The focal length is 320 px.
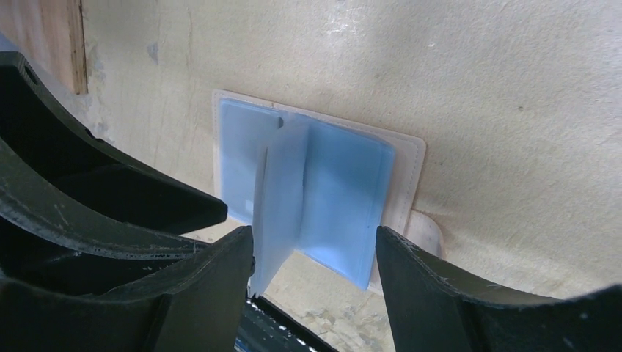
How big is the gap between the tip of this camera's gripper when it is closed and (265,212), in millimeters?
31

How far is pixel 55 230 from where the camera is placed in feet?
0.282

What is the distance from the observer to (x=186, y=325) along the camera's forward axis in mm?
73

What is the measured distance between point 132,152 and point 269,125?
0.685ft

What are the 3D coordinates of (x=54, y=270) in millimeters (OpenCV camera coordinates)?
(-87, 30, 104)

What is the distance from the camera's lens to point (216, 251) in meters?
0.104

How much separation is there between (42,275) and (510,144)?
0.611ft

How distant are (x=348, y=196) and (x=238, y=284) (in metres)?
0.094

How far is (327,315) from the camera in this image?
24.3cm

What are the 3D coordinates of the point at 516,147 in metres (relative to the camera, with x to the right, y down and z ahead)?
(0.089, -0.015, 0.141)

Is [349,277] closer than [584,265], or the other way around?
[584,265]

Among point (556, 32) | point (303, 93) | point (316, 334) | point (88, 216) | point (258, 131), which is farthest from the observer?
point (316, 334)

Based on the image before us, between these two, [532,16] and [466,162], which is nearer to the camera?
[532,16]

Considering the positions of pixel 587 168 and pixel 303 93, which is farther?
pixel 303 93

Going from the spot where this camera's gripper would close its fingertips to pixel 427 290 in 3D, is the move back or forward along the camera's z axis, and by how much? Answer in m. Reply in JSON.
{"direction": "back", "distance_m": 0.069}

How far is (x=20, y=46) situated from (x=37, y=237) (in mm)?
462

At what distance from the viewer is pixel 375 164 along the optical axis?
0.590 ft

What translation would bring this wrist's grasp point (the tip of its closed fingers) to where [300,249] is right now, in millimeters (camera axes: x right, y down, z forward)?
(-10, 24, 83)

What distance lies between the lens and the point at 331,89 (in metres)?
0.185

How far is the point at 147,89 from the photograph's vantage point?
292mm

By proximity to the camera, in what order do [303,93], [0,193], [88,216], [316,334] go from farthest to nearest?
[316,334], [303,93], [88,216], [0,193]

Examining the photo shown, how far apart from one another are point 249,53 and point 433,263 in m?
0.179

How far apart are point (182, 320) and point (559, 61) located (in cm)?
15.8

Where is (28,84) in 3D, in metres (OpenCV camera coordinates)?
(-0.108, -0.036, 0.118)

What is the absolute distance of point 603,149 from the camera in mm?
124

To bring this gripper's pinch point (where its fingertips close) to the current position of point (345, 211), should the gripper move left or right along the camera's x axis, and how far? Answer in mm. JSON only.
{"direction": "right", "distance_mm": 19}

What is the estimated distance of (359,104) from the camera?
7.01 inches
